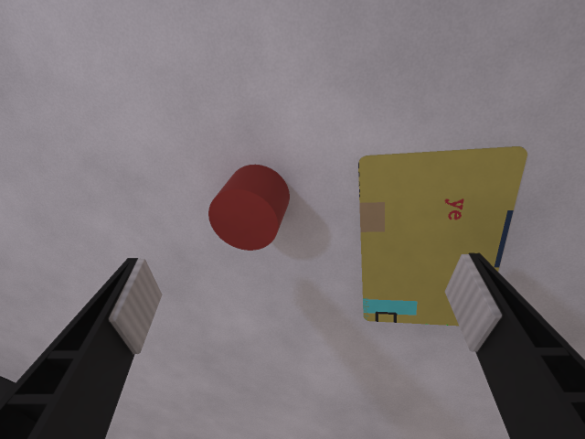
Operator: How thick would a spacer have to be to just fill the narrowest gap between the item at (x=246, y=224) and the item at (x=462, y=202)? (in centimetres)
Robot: 2.7 centimetres
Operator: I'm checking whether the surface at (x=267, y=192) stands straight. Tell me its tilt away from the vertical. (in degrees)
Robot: 0°
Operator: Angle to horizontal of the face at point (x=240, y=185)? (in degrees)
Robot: 89°
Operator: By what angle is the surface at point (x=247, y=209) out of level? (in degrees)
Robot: 0°
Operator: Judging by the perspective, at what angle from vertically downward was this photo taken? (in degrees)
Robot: 34°
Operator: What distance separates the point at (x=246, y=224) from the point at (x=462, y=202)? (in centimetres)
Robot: 7.9 centimetres
